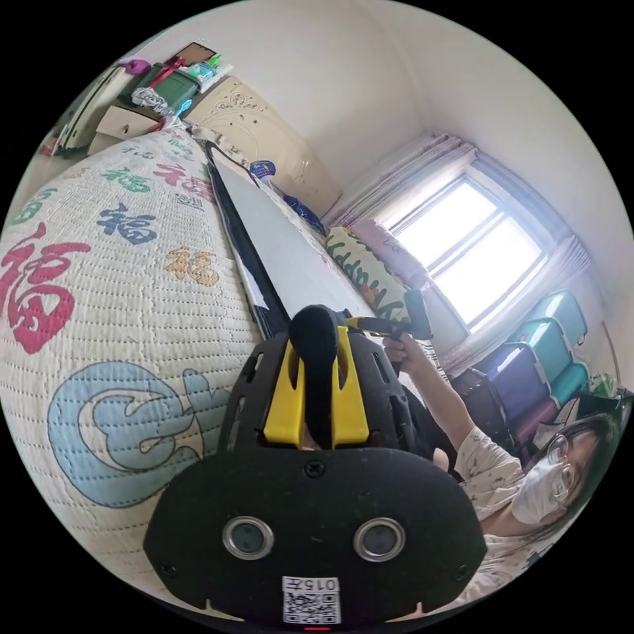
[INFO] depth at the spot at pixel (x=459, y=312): 292 cm
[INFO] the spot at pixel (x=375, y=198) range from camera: 335 cm
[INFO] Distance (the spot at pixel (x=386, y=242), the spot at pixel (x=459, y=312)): 193 cm
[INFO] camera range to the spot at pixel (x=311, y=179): 341 cm
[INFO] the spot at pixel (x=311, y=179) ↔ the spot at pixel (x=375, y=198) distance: 148 cm
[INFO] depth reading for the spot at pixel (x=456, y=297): 298 cm
